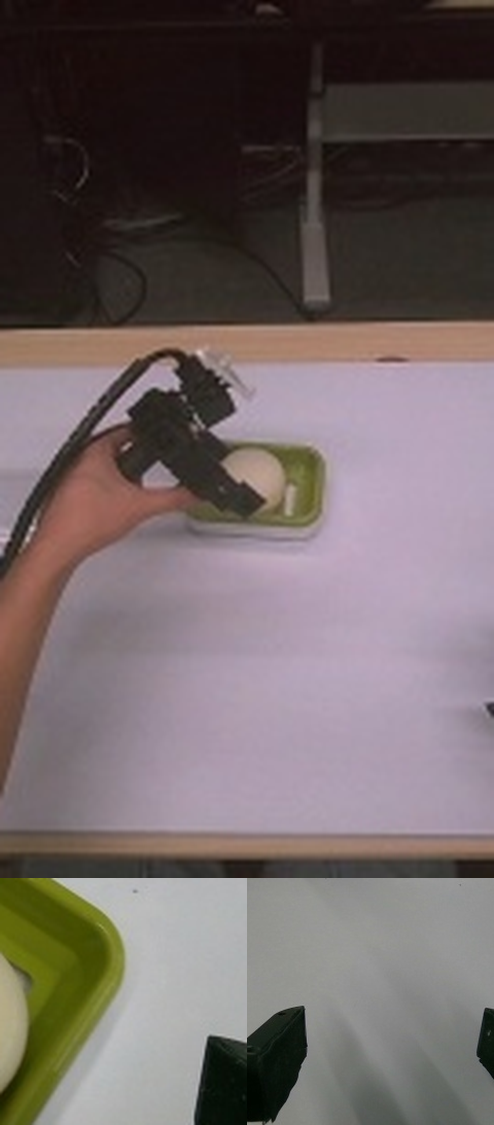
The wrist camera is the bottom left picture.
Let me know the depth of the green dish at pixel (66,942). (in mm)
approx. 179 mm

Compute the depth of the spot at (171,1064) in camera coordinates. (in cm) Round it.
approx. 20 cm

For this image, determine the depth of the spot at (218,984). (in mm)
approx. 219 mm

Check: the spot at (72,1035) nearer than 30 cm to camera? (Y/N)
Y

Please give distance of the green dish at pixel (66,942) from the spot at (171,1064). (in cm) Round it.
approx. 7 cm

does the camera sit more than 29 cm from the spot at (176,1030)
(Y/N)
N

